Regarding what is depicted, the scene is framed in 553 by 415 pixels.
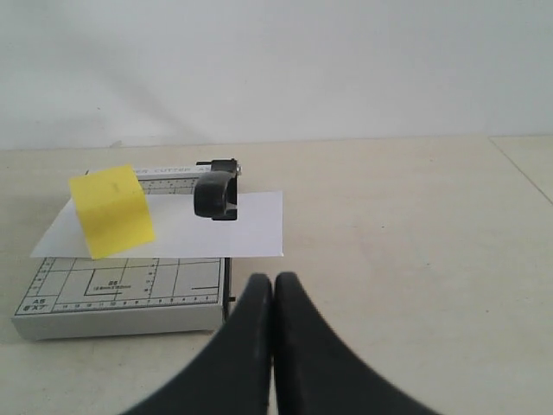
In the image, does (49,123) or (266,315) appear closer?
(266,315)

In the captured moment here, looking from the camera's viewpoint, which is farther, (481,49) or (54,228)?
(481,49)

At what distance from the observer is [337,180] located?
59.0 cm

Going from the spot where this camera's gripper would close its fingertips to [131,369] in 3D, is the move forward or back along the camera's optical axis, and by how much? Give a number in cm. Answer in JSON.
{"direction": "forward", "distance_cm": 24.0}

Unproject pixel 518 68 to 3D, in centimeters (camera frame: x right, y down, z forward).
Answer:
(34.8, -17.3, 61.5)

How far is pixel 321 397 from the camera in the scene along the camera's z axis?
63 mm

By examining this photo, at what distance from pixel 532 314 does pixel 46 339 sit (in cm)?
44.4

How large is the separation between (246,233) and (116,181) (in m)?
0.14

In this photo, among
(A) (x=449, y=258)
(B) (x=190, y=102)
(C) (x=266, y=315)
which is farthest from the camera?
(B) (x=190, y=102)

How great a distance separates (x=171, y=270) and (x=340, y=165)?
0.31 meters

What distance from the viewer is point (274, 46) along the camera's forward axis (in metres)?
0.59

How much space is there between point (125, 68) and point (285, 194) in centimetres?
29.1

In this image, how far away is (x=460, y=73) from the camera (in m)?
0.62

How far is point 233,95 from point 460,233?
363 millimetres

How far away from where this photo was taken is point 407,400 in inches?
2.47

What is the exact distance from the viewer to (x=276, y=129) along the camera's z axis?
67.1cm

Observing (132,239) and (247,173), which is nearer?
(132,239)

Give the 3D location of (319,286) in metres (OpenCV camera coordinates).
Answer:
(0.045, 0.098, 0.431)

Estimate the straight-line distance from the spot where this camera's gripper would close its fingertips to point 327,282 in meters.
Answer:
0.33

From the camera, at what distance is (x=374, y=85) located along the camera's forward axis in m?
0.63

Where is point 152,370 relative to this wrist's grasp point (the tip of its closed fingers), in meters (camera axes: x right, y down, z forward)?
(-0.102, 0.119, 0.239)

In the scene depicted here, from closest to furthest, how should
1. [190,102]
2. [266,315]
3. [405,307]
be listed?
1. [266,315]
2. [405,307]
3. [190,102]

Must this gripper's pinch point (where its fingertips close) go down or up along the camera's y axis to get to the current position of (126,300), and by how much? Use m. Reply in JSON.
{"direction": "down", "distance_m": 0.065}

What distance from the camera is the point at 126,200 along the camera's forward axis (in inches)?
15.79

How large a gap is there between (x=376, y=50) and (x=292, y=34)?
0.12 metres

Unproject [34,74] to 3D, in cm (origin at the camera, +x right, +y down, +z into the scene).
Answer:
(-34.3, -16.4, 61.2)

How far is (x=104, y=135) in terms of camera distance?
0.67 meters
